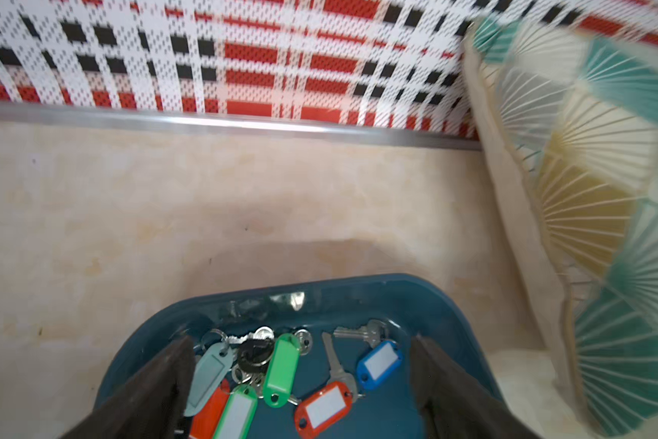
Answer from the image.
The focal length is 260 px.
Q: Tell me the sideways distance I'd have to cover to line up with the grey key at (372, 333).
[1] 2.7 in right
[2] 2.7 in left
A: 1
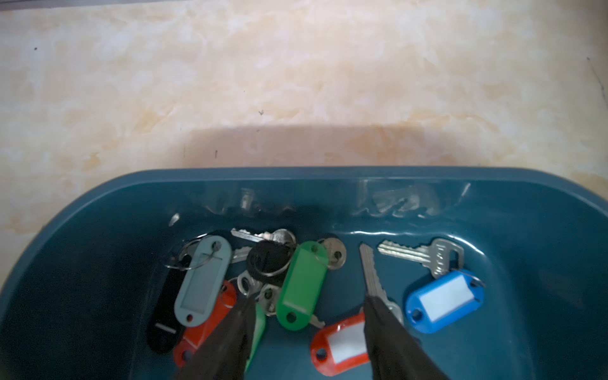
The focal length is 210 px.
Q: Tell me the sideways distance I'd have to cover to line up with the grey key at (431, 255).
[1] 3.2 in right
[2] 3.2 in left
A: 1
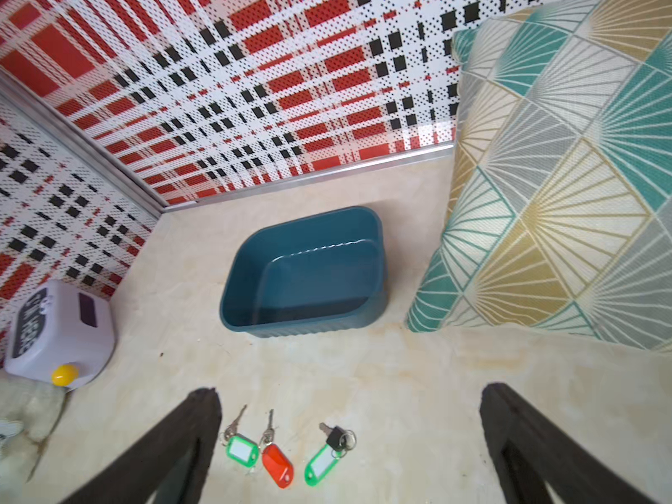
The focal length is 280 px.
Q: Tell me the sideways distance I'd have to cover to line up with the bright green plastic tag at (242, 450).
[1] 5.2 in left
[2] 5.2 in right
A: 1
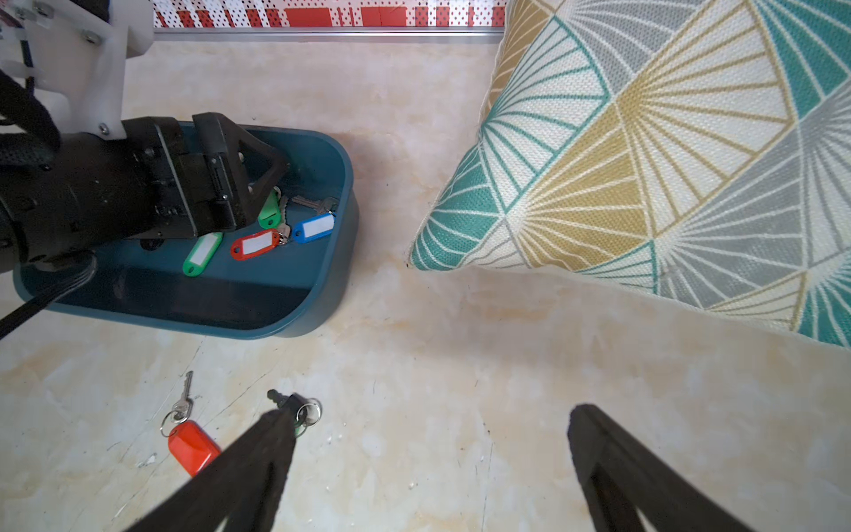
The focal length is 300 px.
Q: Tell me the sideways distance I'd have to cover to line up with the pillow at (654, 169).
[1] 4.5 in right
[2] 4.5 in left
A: 1
